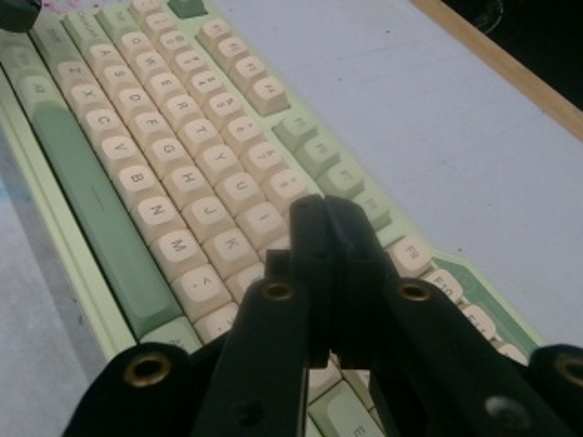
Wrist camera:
How much distance separates the camera from the spot at pixel (498, 186)? Measure in millimetres.

275

Please determine how far apart the spot at pixel (283, 281) and the spot at pixel (274, 95) are. Measure in millimetres.

154

Depth check: which is nearer the camera, the spot at pixel (0, 286) or the spot at pixel (274, 95)?

spot at pixel (0, 286)

How far is the spot at pixel (208, 370) from me, looking through this camera? Measure in millimetres.

65

Length of the straight line joining the spot at pixel (208, 370) and the spot at pixel (498, 186)? Measure in millimetres.

266

Please determine how far apart the spot at pixel (0, 286) and the spot at pixel (86, 341) are. Measure in millimetres.

43

